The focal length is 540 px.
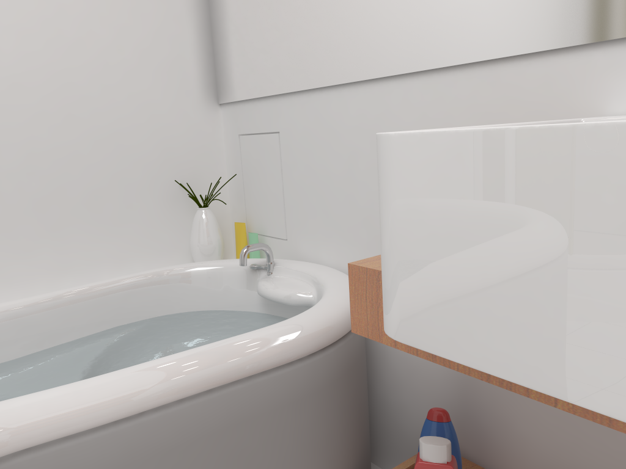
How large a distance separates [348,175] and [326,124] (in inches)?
6.0

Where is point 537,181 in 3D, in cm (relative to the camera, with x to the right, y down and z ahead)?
(17, -4, 42)

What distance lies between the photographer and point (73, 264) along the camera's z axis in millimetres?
1628

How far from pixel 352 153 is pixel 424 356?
701 mm

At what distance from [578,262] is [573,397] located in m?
0.11

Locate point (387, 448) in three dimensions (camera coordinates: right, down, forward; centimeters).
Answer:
(20, 58, 147)

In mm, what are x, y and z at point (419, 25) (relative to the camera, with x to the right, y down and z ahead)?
(224, -441, 1146)

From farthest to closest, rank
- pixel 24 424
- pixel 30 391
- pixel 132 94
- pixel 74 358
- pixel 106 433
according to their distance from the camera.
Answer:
pixel 132 94 > pixel 74 358 > pixel 30 391 > pixel 106 433 > pixel 24 424

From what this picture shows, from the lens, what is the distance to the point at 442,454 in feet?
3.16

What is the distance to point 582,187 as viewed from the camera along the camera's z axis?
0.39 m

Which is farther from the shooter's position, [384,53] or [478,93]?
[384,53]

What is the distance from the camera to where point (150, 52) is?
5.58ft

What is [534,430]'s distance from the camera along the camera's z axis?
110 cm

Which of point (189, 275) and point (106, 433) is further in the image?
point (189, 275)

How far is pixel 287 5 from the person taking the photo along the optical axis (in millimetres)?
1482

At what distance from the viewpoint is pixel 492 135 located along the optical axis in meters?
0.44

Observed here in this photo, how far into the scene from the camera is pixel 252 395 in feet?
3.19

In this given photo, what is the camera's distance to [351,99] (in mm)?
1356

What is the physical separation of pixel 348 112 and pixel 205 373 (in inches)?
29.9

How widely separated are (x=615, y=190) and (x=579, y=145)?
4cm

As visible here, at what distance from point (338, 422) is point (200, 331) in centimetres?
48

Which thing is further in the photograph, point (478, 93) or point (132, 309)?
point (132, 309)

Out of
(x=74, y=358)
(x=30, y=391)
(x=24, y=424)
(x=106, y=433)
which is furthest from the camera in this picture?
(x=74, y=358)
